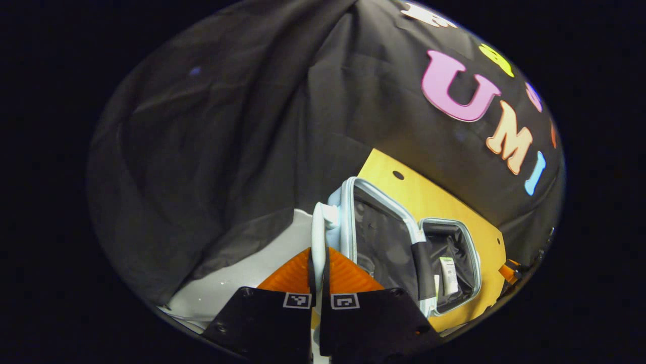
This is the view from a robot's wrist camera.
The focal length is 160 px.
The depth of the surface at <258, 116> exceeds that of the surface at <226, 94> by 15.1 cm.
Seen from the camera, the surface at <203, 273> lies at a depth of 55.9 cm.
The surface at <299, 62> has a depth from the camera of 39.9 cm.
